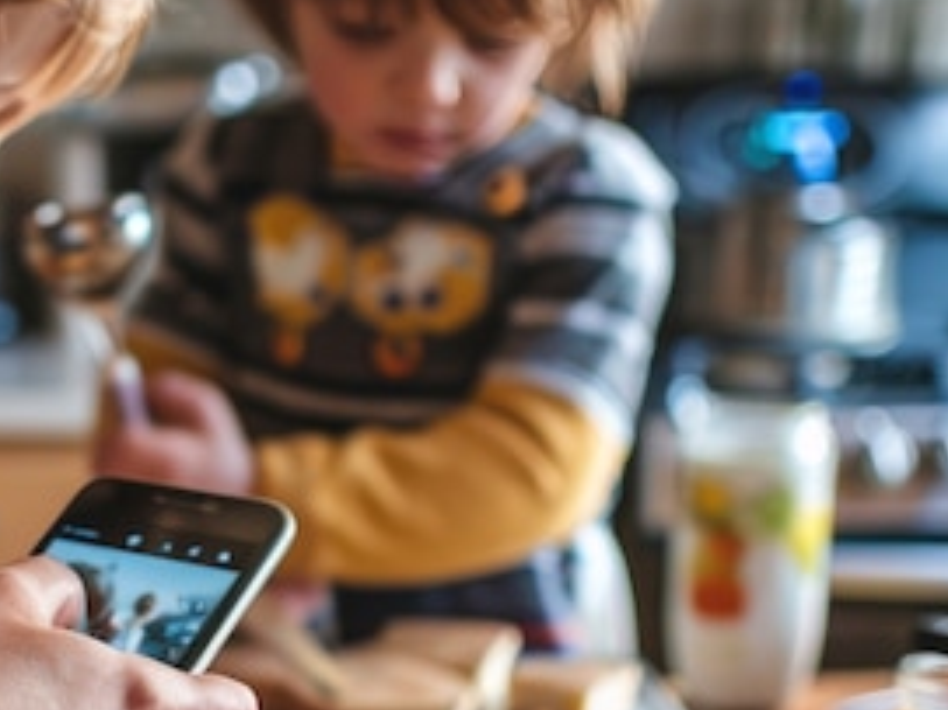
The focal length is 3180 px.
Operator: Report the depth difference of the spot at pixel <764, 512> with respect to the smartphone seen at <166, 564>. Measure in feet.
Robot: Close to 1.9 ft.
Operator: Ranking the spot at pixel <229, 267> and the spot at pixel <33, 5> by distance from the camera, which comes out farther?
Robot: Farther: the spot at pixel <229, 267>
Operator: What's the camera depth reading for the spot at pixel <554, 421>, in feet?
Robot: 5.3 ft.
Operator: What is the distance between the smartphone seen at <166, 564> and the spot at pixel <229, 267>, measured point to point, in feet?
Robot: It's about 2.6 ft.
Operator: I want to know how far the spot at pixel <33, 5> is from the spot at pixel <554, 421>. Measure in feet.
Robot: It's about 1.8 ft.
